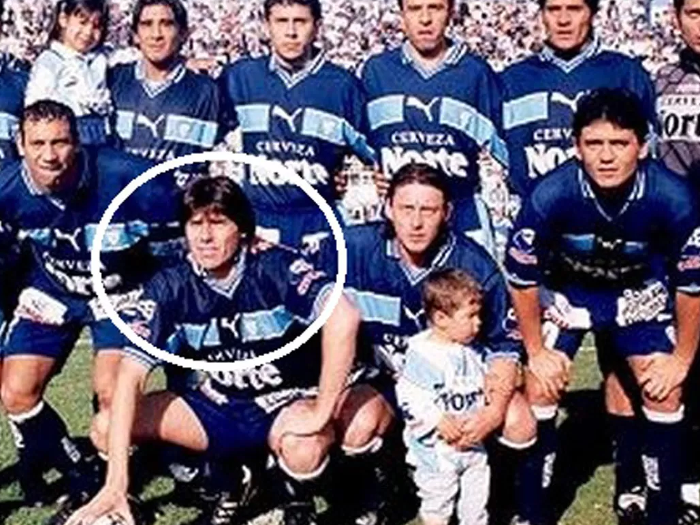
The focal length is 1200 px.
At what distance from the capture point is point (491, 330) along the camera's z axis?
4.47 meters

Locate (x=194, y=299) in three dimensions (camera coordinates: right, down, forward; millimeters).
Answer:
(-585, 141, 4498)

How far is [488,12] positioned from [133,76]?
24649 mm

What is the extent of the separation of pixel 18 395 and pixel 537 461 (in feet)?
6.94

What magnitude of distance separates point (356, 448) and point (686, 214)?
1.55m

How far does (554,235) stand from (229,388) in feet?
4.67

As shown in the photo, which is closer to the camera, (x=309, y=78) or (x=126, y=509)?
(x=126, y=509)

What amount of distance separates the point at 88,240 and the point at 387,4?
1046 inches

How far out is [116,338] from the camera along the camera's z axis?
199 inches

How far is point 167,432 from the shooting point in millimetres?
4728

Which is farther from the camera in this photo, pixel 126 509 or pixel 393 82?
pixel 393 82

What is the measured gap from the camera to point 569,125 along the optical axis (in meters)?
5.13

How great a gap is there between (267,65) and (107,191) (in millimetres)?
1196

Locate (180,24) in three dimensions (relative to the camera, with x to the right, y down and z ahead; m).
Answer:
(-0.79, -1.10, 5.56)

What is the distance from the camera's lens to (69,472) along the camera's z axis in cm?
510

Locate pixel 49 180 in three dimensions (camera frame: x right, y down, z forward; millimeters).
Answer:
(-1208, -328, 4798)

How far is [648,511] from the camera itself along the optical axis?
15.3ft

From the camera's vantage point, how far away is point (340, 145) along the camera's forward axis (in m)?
5.65

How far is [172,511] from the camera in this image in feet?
16.8

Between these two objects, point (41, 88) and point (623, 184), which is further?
point (41, 88)

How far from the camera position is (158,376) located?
28.5ft
